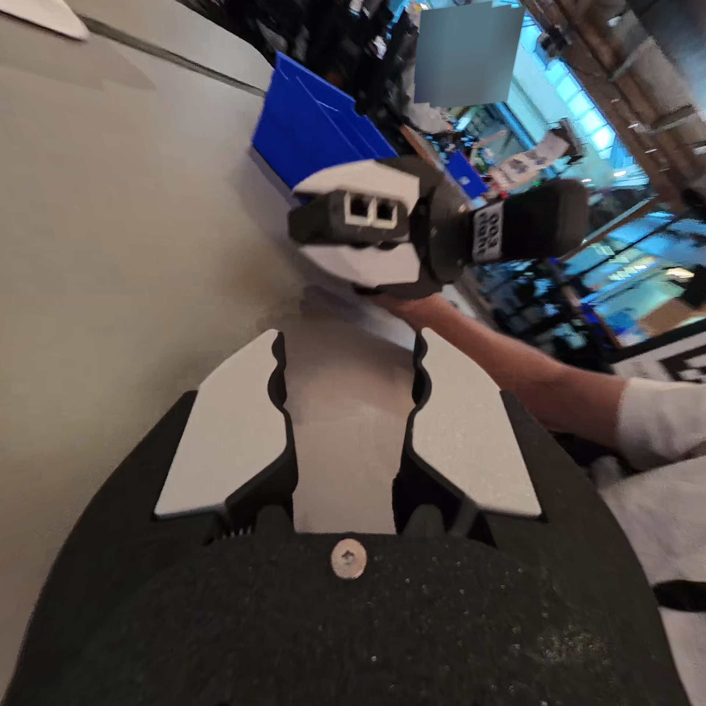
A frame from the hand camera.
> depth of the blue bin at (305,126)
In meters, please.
0.355
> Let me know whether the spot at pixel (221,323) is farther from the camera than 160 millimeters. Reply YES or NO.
YES
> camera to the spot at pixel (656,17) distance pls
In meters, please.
2.561
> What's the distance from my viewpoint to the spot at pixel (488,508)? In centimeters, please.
6.0
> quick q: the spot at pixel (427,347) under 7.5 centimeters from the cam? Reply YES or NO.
NO
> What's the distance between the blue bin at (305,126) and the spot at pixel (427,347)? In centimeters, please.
37.3
